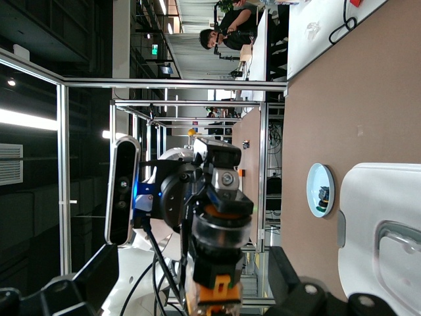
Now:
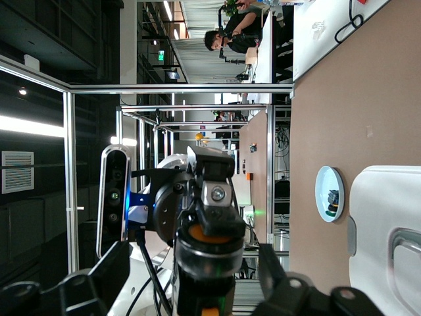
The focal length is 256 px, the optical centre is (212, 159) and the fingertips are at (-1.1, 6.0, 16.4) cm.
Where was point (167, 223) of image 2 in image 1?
[173, 210]
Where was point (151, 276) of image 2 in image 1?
[156, 260]
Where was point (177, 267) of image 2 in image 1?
[191, 243]
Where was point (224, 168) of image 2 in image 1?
[232, 157]
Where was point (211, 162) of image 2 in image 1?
[220, 151]
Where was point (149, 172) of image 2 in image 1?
[154, 163]
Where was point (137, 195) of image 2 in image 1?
[142, 184]
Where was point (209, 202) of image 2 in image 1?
[220, 186]
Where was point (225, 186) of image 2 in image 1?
[233, 172]
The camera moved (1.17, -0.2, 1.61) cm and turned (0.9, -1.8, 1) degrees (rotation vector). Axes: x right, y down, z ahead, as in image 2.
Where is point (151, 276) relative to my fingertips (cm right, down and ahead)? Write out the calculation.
In image 1: (156, 260)
Lens distortion: small
Without the rotation = (156, 260) rotated by (-0.9, 1.8, -1) degrees = (166, 265)
Shift in x = 166 - 151 = 15 px
Pixels from centre = 166 - 212 = -46 px
Depth = (focal length * move right - pixels from centre * move ahead) / shift = (256 * 1.17 - (-46) * 1.61) / 15 = (299.52 - (-74.06)) / 15 = 373.58 / 15 = 24.9 cm
Right of the camera: about -6.0 cm
Down from the camera: about 11.6 cm
From the fingertips = (right, down, depth) - fingertips = (-6.0, 11.6, 24.9) - (-1.1, 6.0, 16.4) = (-4.9, 5.6, 8.5) cm
Between the fingers? no
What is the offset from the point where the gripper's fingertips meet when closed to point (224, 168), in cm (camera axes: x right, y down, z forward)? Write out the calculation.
In image 1: (232, 157)
Lens distortion: small
Without the rotation = (232, 157) rotated by (-0.9, 1.8, -1) degrees = (240, 161)
Shift in x = 240 - 224 = 16 px
Pixels from centre = 240 - 212 = 28 px
Depth = (focal length * move right - pixels from centre * move ahead) / shift = (256 * 1.17 - 28 * 1.61) / 16 = (299.52 - 45.08) / 16 = 254.44 / 16 = 15.9 cm
Right of the camera = (x - centre x) * depth / focal length = (224 - 212) * 15.9 / 256 = 0.7 cm
Down from the camera = (y - centre y) * depth / focal length = (168 - 159) * 15.9 / 256 = 0.6 cm
From the fingertips = (right, down, depth) - fingertips = (0.7, 0.6, 15.9) - (-1.1, 6.0, 16.4) = (1.8, -5.4, -0.5) cm
Between the fingers? no
